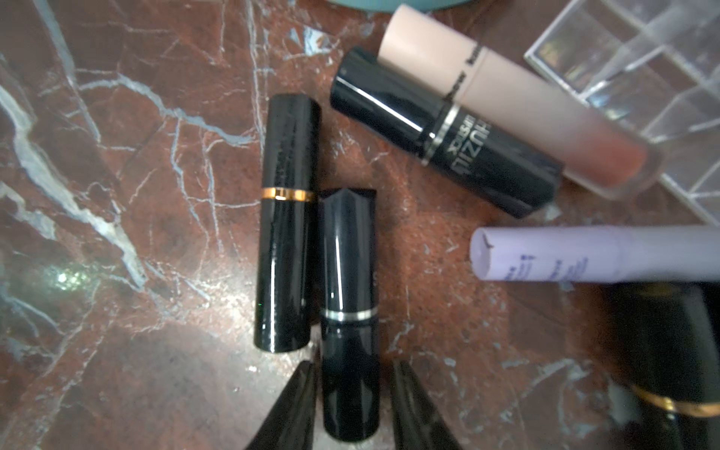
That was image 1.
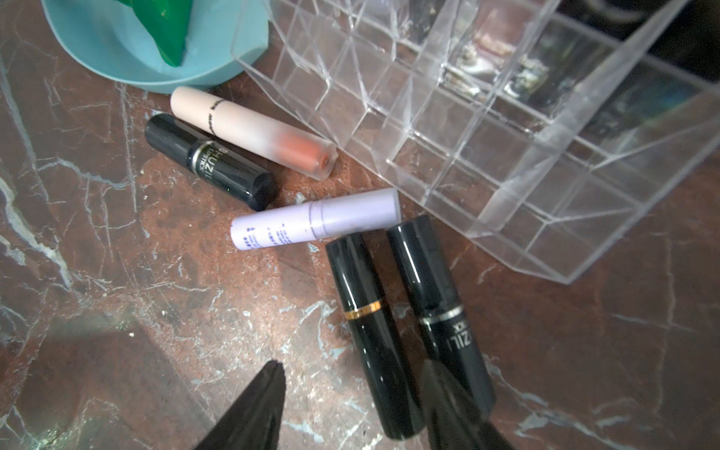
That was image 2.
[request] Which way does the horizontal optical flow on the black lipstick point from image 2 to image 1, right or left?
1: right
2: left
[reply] 1
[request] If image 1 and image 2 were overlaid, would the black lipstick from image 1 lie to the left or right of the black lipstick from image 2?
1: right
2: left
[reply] 1
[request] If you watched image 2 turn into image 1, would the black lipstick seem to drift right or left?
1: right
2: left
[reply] 1
